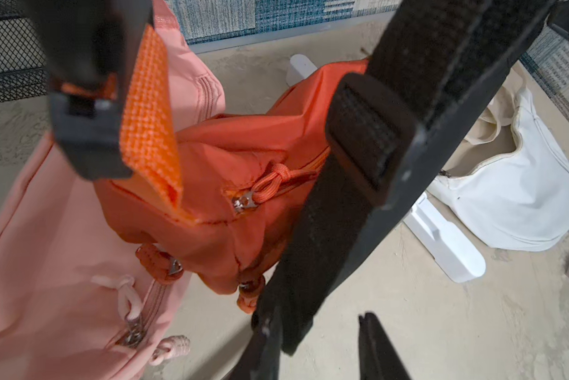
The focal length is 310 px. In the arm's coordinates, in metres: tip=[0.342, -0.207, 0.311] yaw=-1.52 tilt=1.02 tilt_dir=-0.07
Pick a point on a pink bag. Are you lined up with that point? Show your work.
Pink bag: pixel (56, 352)
Where the gripper would land if lowered straight down: (274, 348)
Gap right in the image ≈ -0.125 m
Gap up in the image ≈ -0.005 m
Image right, in the arm's axes = (cos(yaw), sin(yaw)) = (cos(-1.52), sin(-1.52)) = (0.051, -0.999)
Image up, in the arm's axes = (-sin(yaw), cos(yaw)) = (0.999, 0.051)
Move = gap right × image right + gap up × image up = -0.125 × (0.051, -0.999) + (-0.005) × (0.999, 0.051) = (-0.011, 0.125) m
Goal = tip + move = (0.342, -0.207) + (-0.011, 0.125) = (0.331, -0.082) m
Length of the move = √((-0.011)² + 0.125²) = 0.125 m
Lined up (within 0.02 m)? 0.125 ≥ 0.02, so no
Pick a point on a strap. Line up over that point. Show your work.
Strap: pixel (375, 162)
Where the gripper would land if lowered straight down: (274, 348)
Gap right in the image ≈ 0.001 m
Gap up in the image ≈ 0.028 m
Image right, in the arm's axes = (cos(yaw), sin(yaw)) = (cos(-1.52), sin(-1.52)) = (0.051, -0.999)
Image up, in the arm's axes = (-sin(yaw), cos(yaw)) = (0.999, 0.051)
Move = gap right × image right + gap up × image up = 0.001 × (0.051, -0.999) + 0.028 × (0.999, 0.051) = (0.028, 0.000) m
Goal = tip + move = (0.342, -0.207) + (0.028, 0.000) = (0.370, -0.207) m
Length of the move = √(0.028² + 0.000²) = 0.028 m
Lined up already (within 0.02 m)? 0.028 ≥ 0.02, so no
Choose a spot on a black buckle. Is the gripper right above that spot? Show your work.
Black buckle: pixel (375, 134)
Where the gripper would land if lowered straight down: (274, 348)
Gap right in the image ≈ 0.002 m
Gap up in the image ≈ 0.033 m
Image right, in the arm's axes = (cos(yaw), sin(yaw)) = (cos(-1.52), sin(-1.52)) = (0.051, -0.999)
Image up, in the arm's axes = (-sin(yaw), cos(yaw)) = (0.999, 0.051)
Move = gap right × image right + gap up × image up = 0.002 × (0.051, -0.999) + 0.033 × (0.999, 0.051) = (0.033, 0.000) m
Goal = tip + move = (0.342, -0.207) + (0.033, 0.000) = (0.375, -0.207) m
Length of the move = √(0.033² + 0.000²) = 0.033 m
Lined up (within 0.02 m)? 0.033 ≥ 0.02, so no
